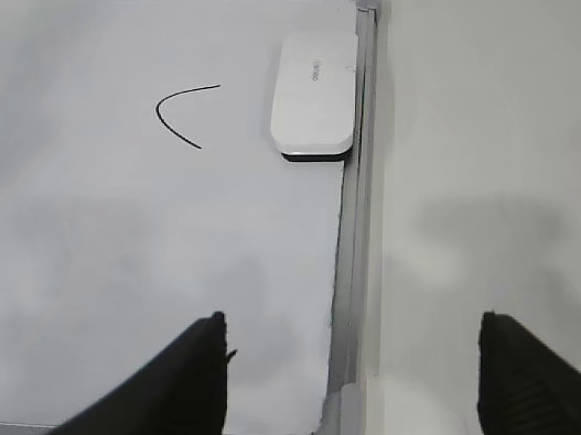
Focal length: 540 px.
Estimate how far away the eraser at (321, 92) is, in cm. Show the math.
Physical span ≈ 6.1 cm
Edges: (274, 91), (355, 94)
Apparent span = √((355 - 274)² + (94 - 91)²) = 81 px
Distance = focal length × physical span / apparent span = 540 × 6.1 / 81 = 40.7 cm
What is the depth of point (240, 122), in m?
0.44
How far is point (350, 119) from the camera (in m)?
0.39
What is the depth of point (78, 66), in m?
0.48
